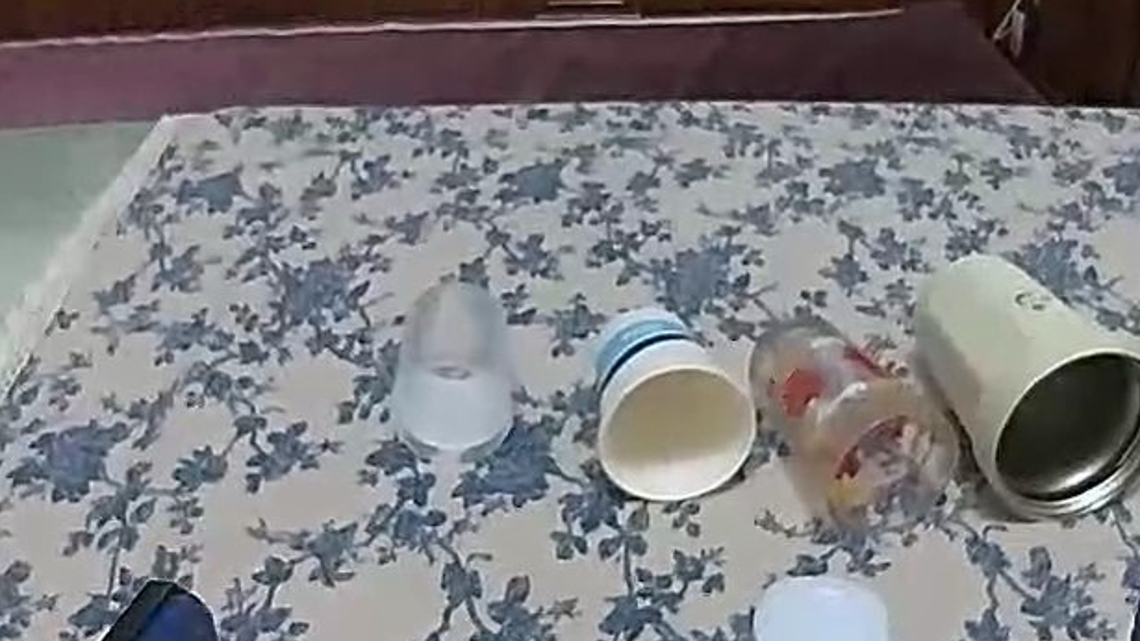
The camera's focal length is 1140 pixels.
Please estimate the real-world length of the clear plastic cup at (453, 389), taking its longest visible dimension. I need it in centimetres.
8.7 centimeters.

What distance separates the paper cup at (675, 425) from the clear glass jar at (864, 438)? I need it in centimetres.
10.1 centimeters.

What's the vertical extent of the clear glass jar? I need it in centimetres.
6.2 centimeters.

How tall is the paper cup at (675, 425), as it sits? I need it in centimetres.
6.5 centimeters.

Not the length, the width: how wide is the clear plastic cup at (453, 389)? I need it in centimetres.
5.6 centimeters.

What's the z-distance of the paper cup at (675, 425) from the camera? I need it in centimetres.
51.4 centimeters.

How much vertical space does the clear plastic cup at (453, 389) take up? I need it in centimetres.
5.1 centimeters.

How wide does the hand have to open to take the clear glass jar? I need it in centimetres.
6.4 centimeters.

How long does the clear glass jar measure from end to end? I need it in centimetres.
10.6 centimeters.

